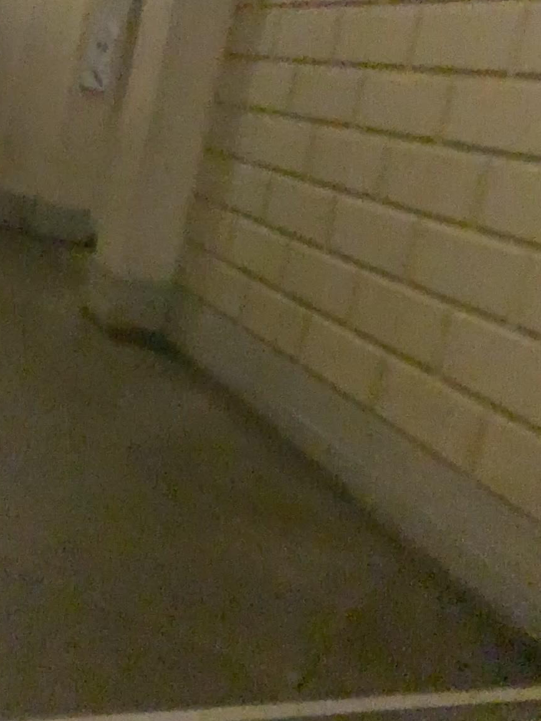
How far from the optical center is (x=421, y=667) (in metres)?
2.90

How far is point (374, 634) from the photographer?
3056 millimetres

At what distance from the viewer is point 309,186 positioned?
183 inches

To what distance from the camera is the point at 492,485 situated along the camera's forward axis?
3421mm

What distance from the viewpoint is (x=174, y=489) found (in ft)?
12.5

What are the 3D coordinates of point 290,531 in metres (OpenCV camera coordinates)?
(0.07, 0.61, 3.69)

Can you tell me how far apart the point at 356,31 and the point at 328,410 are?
1.69 meters

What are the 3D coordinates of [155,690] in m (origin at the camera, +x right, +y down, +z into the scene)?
(-0.27, 0.77, 2.45)

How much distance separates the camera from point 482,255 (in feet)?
11.6

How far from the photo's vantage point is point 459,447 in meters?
3.58

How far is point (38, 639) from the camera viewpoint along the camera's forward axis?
2581 mm

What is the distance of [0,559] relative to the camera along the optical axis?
116 inches

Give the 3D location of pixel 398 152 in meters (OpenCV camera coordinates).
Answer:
(0.52, -0.84, 4.03)
